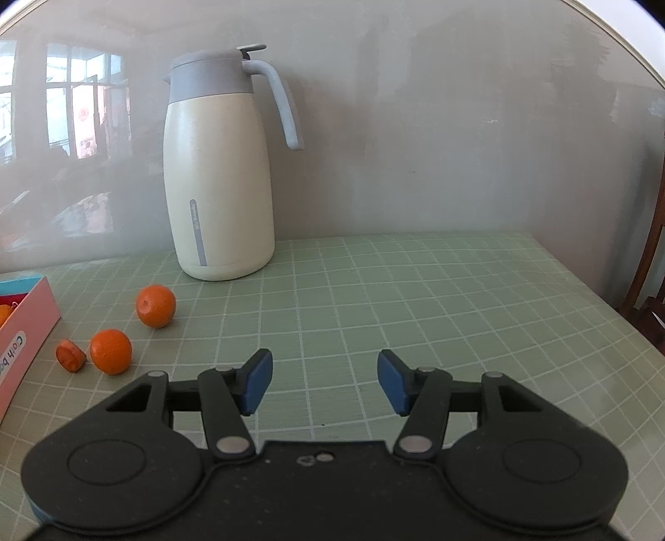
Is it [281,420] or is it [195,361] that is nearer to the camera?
[281,420]

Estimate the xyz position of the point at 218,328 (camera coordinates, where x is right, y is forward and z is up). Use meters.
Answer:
(-0.100, 0.278, -0.042)

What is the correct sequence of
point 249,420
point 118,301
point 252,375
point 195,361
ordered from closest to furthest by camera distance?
1. point 252,375
2. point 249,420
3. point 195,361
4. point 118,301

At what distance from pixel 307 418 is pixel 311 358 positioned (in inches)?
2.32

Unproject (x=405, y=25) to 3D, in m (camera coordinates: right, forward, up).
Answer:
(0.115, 0.322, 0.373)

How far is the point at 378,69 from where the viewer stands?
14.10 inches

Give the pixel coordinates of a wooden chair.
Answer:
(634, 283)

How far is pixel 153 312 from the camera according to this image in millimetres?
256

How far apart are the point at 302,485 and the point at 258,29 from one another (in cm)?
47.5

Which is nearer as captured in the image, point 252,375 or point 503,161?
point 252,375

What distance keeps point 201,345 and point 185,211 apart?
0.148 meters

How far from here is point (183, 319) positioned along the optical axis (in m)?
0.288

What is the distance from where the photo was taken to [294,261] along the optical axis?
1.286 feet

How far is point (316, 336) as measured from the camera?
0.270 m

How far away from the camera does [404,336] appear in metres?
0.268

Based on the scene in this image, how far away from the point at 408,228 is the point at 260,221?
0.252 meters

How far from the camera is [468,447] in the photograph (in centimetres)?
5.3

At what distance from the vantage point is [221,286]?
0.340 metres
